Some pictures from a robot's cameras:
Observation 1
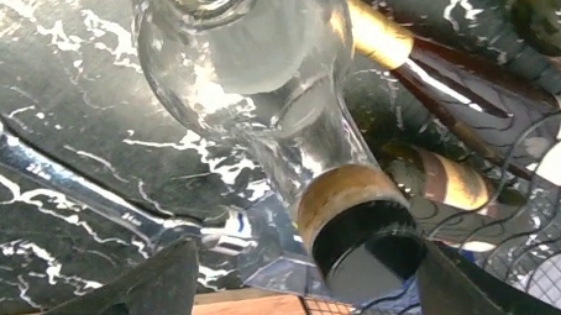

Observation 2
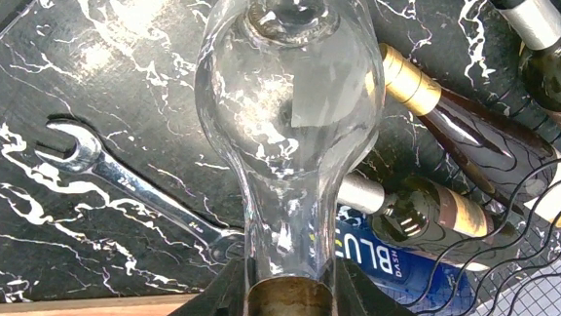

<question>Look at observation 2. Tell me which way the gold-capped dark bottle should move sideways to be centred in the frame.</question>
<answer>left</answer>
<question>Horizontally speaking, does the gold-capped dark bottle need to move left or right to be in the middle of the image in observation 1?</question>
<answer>left</answer>
